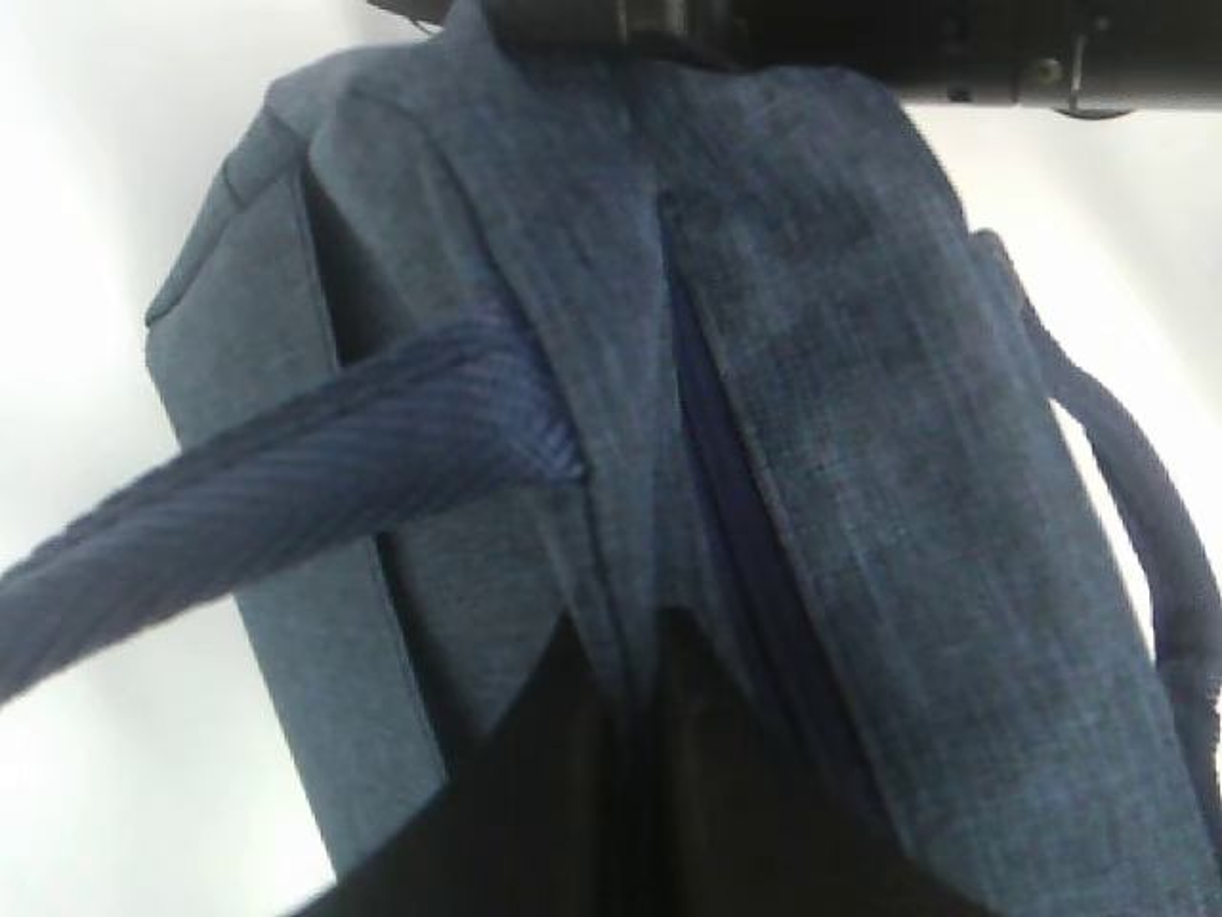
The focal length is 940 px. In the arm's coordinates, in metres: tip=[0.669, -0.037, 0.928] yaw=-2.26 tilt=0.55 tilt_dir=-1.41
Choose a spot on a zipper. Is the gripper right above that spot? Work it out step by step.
Zipper: at (716, 480)
Spot straight below the gripper: (415, 559)
Offset right in the image ≈ 0.002 m
Offset up in the image ≈ 0.025 m
Image right, in the arm's axes = (cos(yaw), sin(yaw)) = (cos(-2.26), sin(-2.26)) = (-0.636, -0.772)
Image up, in the arm's axes = (-sin(yaw), cos(yaw)) = (0.772, -0.636)
Move = offset right * image right + offset up * image up = 0.002 * (-0.636, -0.772) + 0.025 * (0.772, -0.636) = (0.018, -0.017) m
Goal = tip + move = (0.669, -0.037) + (0.018, -0.017) = (0.687, -0.054) m
Distance to move = sqrt(0.018^2 + (-0.017)^2) = 0.025 m
Lined up (within 0.02 m)? 0.025 >= 0.02, so no
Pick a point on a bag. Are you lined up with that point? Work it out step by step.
Bag: at (860, 383)
Spot straight below the gripper: (415, 559)
Offset right in the image ≈ 0.018 m
Offset up in the image ≈ 0.037 m
Image right, in the arm's axes = (cos(yaw), sin(yaw)) = (cos(-2.26), sin(-2.26)) = (-0.636, -0.772)
Image up, in the arm's axes = (-sin(yaw), cos(yaw)) = (0.772, -0.636)
Move = offset right * image right + offset up * image up = 0.018 * (-0.636, -0.772) + 0.037 * (0.772, -0.636) = (0.017, -0.037) m
Goal = tip + move = (0.669, -0.037) + (0.017, -0.037) = (0.686, -0.074) m
Distance to move = sqrt(0.017^2 + (-0.037)^2) = 0.041 m
Lined up (within 0.02 m)? 0.041 >= 0.02, so no
